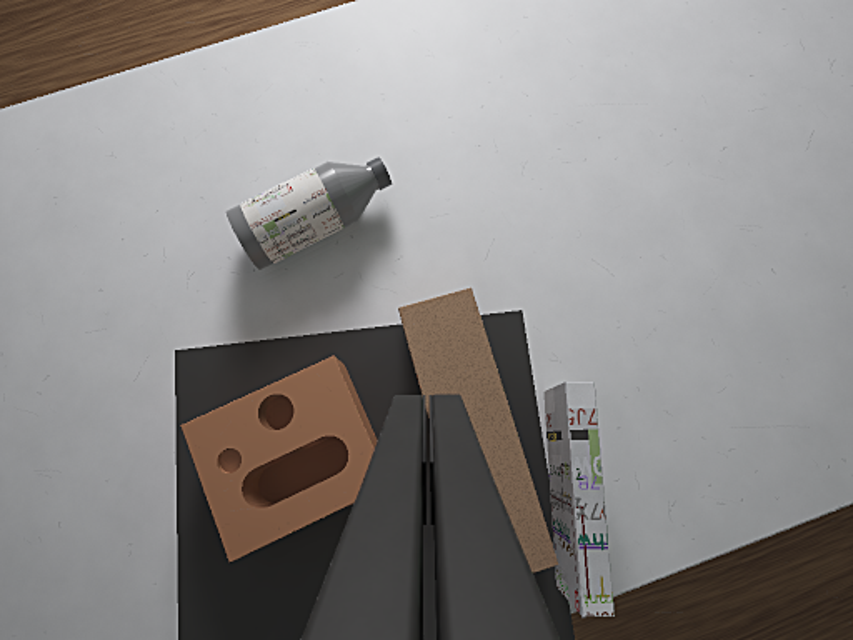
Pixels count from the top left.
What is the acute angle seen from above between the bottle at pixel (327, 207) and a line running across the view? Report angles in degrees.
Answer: 28
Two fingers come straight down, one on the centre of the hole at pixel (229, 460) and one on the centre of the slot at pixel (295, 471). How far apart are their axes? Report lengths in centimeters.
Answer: 5.7
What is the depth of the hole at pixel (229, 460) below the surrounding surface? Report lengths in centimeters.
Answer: 0.6
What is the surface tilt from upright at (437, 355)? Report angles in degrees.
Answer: 90
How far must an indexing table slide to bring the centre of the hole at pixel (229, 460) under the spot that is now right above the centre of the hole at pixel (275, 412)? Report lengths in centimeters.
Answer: 5.5
